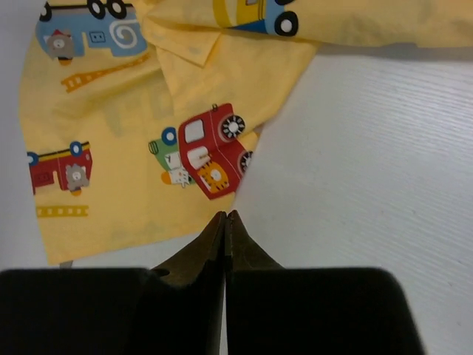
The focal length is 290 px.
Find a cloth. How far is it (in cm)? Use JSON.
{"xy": [142, 107], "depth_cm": 28.7}
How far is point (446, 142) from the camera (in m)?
0.20
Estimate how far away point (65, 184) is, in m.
0.33
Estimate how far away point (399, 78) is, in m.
0.20
